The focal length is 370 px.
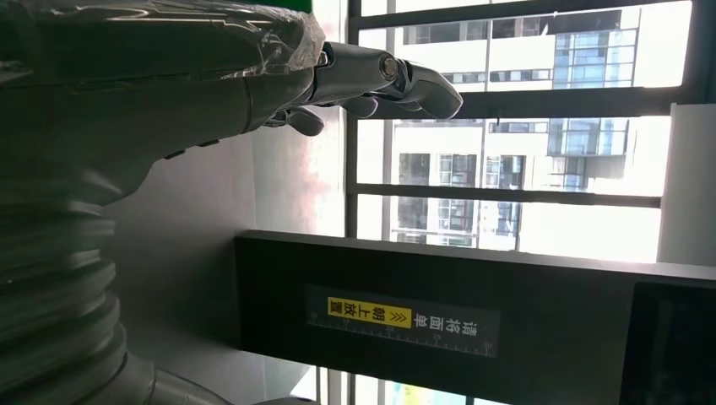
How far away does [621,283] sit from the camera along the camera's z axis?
295 millimetres

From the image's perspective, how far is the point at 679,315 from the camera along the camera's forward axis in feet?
0.931

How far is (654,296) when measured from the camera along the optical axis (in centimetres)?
28.8
